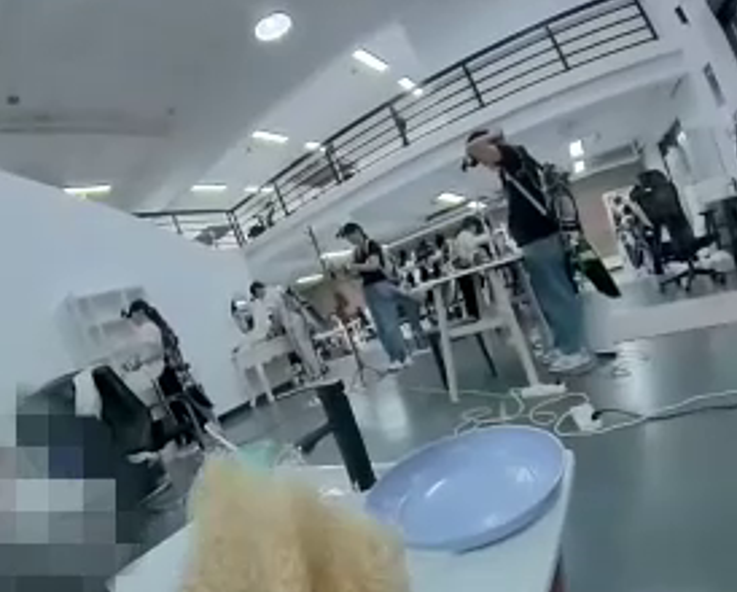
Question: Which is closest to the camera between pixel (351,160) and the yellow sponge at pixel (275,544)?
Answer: the yellow sponge at pixel (275,544)

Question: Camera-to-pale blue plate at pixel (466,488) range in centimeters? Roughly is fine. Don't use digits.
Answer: forty-nine centimetres

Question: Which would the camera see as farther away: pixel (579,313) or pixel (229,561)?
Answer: pixel (579,313)

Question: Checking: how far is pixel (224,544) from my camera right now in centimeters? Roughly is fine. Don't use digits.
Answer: ten centimetres

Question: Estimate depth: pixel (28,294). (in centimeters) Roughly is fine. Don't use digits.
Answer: two hundred eighty-six centimetres

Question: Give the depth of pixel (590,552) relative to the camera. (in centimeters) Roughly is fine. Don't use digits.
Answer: ninety-one centimetres

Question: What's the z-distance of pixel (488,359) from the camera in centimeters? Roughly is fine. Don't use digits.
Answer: two hundred seventy-five centimetres

